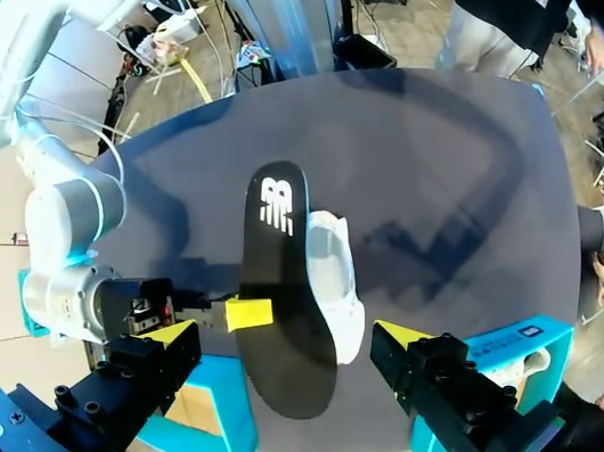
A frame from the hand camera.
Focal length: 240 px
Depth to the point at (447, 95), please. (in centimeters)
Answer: 44.4 cm.
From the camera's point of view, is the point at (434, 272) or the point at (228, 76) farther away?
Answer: The point at (228, 76).
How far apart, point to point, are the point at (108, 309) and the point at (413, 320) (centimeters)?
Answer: 50.1 cm.
